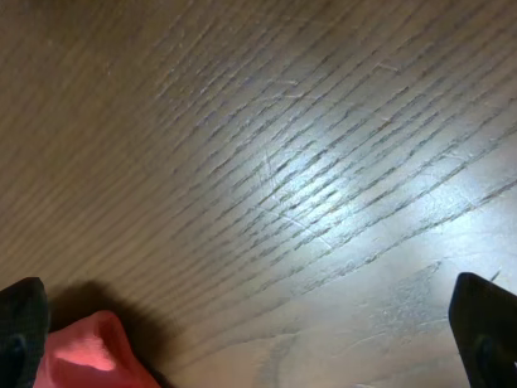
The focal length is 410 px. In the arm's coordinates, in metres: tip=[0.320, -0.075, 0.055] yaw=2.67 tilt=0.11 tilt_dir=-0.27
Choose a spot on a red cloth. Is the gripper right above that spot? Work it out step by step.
Red cloth: at (88, 358)
Spot straight below the gripper: (266, 175)
Offset right in the image ~ -0.085 m
Offset up in the image ~ -0.105 m
Image right, in the arm's axes = (cos(yaw), sin(yaw)) = (cos(2.67), sin(2.67)) = (-0.891, 0.454)
Image up, in the arm's axes = (-sin(yaw), cos(yaw)) = (-0.454, -0.891)
Move = offset right * image right + offset up * image up = -0.085 * (-0.891, 0.454) + (-0.105) * (-0.454, -0.891) = (0.123, 0.055) m
New position = tip + move = (0.320, -0.075) + (0.123, 0.055) = (0.443, -0.020) m
Length of the move = sqrt(0.123**2 + 0.055**2) = 0.135 m
Lined up (within 0.02 m)? 0.135 >= 0.02, so no
